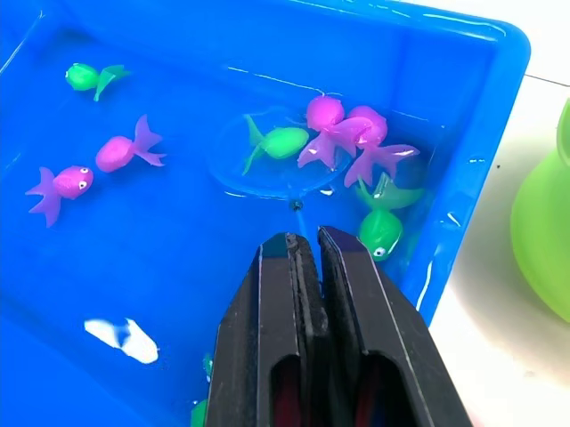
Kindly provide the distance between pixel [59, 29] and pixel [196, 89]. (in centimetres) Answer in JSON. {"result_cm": 12.2}
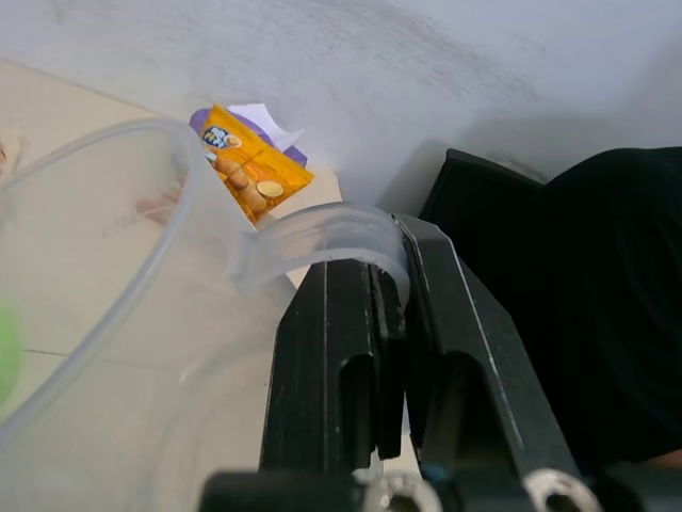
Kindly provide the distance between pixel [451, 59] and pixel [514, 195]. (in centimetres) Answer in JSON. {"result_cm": 24.2}
